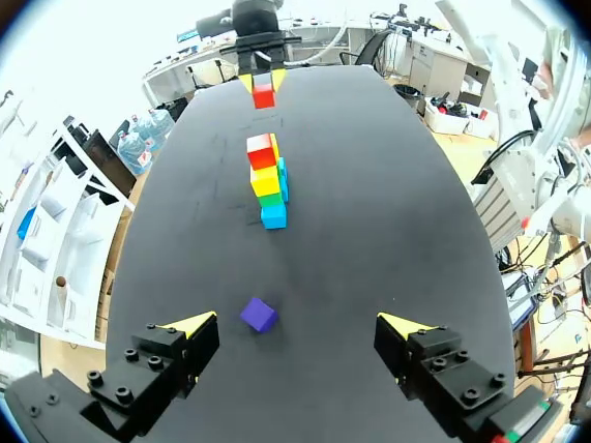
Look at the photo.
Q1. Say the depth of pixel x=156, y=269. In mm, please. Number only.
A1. 308

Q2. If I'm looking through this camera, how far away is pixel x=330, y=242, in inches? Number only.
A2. 11.7

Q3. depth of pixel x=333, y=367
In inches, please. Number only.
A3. 8.2

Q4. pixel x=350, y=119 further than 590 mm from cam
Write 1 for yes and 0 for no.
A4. 0

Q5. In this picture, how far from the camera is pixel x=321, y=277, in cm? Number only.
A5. 27.2

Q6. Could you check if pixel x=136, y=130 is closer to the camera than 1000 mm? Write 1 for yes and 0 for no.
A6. 0

